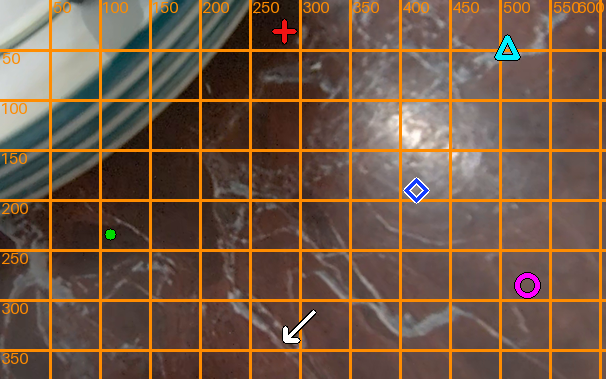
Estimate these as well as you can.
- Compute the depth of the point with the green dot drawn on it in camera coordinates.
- Looks like 99mm.
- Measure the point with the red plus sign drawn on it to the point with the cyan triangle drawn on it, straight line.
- Just about 49mm.
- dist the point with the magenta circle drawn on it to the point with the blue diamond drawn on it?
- My estimate is 28mm.
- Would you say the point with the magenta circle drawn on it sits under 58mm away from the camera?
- No
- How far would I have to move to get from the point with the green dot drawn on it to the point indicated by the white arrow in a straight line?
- About 46mm.
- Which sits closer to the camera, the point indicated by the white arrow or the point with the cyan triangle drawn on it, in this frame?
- The point indicated by the white arrow is closer.
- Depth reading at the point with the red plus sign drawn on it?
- Roughly 115mm from the viewpoint.
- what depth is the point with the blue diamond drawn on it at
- Around 107mm.
